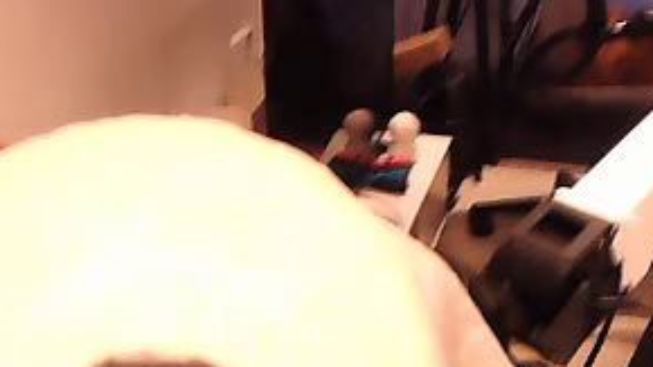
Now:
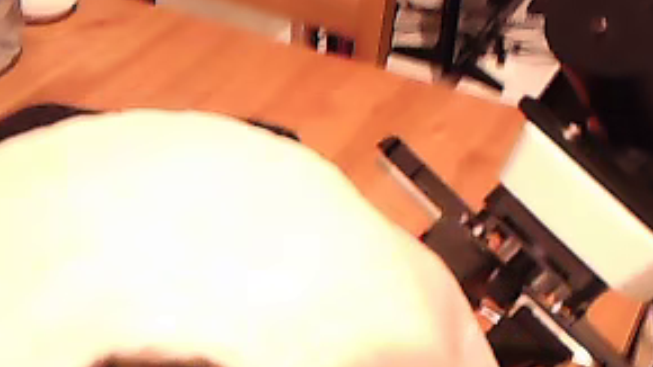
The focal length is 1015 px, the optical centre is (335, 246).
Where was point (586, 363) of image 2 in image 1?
out of view
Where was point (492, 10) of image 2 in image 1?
hidden
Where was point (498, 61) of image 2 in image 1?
hidden
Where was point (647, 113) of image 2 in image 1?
out of view
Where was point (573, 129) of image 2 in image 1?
out of view
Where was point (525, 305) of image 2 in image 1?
out of view
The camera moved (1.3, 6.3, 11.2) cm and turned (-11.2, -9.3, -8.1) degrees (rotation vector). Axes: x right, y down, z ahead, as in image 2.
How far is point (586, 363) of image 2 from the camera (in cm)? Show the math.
In image 1: out of view, so can't triangulate
Depth by eye ≈ 41.1 cm
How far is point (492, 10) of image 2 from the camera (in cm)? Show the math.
In image 1: hidden, so can't triangulate
Depth by eye ≈ 177.8 cm
